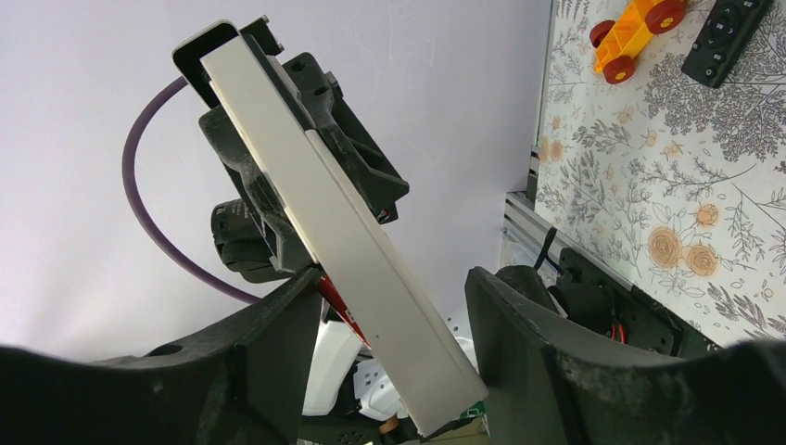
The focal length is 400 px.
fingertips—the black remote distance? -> Approximately 31.8 centimeters.
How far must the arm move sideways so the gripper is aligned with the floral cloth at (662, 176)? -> Right by 25.2 centimeters.
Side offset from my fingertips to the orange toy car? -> Right by 21.6 centimeters.
